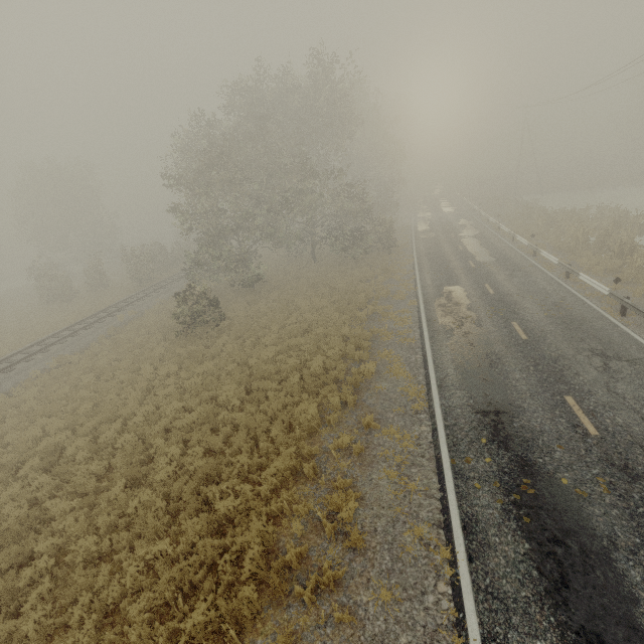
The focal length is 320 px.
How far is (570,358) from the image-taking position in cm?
1099

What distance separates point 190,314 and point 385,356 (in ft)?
37.7

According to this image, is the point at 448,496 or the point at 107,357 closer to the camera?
the point at 448,496

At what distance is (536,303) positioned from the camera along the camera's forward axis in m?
15.2

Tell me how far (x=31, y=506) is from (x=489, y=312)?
60.0 ft

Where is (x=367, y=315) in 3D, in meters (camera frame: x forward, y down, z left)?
(17.73, -0.36, -2.52)

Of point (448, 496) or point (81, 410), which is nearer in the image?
point (448, 496)

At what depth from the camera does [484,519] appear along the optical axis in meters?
6.71

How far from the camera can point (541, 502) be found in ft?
22.3

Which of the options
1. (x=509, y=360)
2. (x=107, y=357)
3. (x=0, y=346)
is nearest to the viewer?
(x=509, y=360)

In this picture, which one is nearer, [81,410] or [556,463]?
[556,463]

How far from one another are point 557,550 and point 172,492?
8.86 m

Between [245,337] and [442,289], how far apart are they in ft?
38.1

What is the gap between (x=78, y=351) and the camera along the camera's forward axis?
19.3m

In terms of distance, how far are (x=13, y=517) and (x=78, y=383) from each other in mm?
8444

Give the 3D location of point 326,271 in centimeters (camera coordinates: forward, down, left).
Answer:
(2683, -423, -38)

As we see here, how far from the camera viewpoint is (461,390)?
10477 mm

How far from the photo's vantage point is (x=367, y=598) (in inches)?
235

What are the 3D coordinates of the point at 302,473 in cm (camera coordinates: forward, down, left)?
(890, 419, 54)

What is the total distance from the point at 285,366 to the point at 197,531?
6.95 m

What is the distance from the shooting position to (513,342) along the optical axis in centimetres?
1244

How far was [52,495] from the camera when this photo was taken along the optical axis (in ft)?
31.7

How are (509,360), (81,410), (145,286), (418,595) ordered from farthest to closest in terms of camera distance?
(145,286) → (81,410) → (509,360) → (418,595)
